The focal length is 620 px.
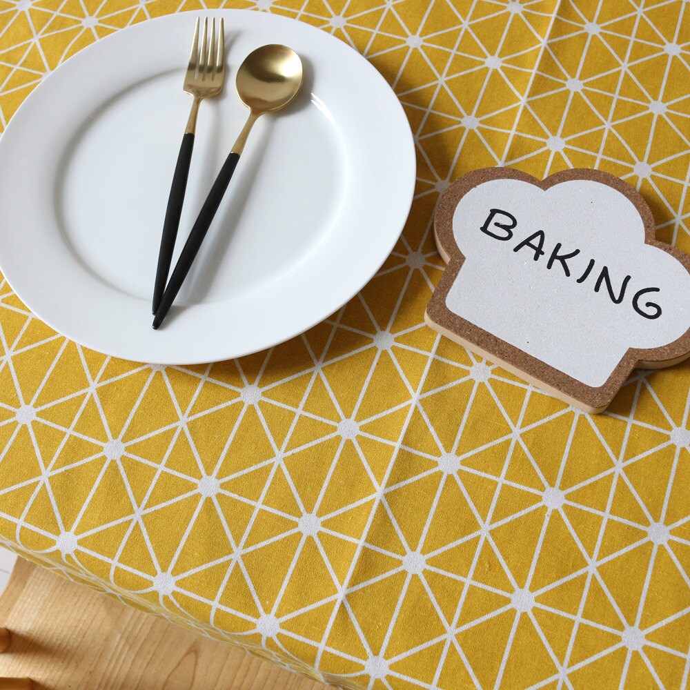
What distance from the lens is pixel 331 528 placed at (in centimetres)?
49

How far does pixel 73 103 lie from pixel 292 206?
0.24 meters

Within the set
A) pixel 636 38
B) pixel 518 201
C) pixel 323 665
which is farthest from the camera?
pixel 636 38

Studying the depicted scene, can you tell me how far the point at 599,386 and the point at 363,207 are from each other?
0.25 metres

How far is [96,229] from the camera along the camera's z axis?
553 millimetres

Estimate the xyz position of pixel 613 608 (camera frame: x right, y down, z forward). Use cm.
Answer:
(20, 19, 45)

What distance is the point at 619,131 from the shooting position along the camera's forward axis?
24.4 inches

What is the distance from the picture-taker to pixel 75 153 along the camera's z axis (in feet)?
1.93

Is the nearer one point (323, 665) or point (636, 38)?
point (323, 665)

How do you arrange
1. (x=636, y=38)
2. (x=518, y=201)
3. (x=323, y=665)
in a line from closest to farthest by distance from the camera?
(x=323, y=665)
(x=518, y=201)
(x=636, y=38)

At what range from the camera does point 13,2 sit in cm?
73

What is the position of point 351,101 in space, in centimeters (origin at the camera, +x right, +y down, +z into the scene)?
(1, -23, 60)

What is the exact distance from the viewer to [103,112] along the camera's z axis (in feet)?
1.99

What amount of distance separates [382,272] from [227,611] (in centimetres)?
31

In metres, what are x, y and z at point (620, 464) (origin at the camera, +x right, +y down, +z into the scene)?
(0.22, 0.09, 0.49)

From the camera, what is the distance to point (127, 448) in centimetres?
51

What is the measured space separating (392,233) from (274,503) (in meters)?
0.24

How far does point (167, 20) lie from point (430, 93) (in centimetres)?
28

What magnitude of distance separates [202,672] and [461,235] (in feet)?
2.79

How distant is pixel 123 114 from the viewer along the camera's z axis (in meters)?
0.61

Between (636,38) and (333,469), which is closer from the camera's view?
(333,469)

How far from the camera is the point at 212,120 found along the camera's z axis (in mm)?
612
